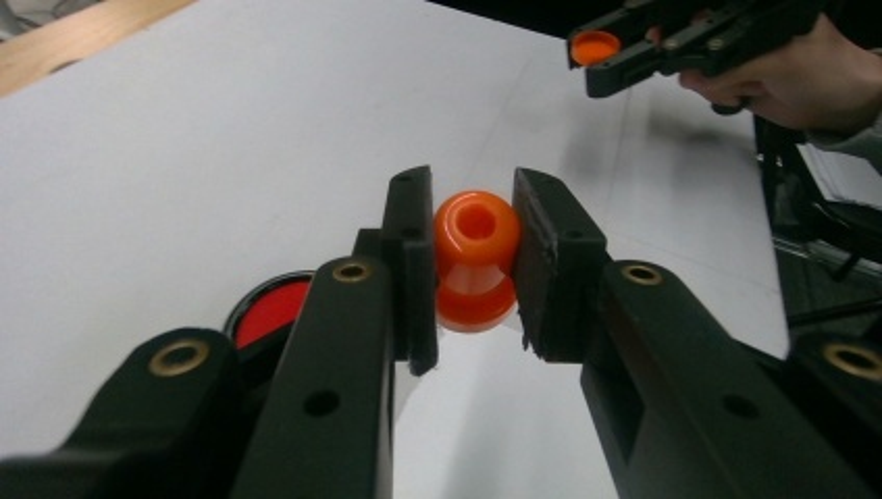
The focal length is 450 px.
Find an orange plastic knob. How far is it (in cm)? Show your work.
Position in the image: (475, 219)
Edge pixels: (477, 192), (477, 331)
Size in the image = 331 - 192 = 139 px
True size: about 3.3 cm
Distance from the camera = focal length * true size / size in the image = 450 * 3.3 / 139 = 10.7 cm
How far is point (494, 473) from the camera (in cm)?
18.2
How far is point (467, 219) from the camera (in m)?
0.10
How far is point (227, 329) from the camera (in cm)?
19.3
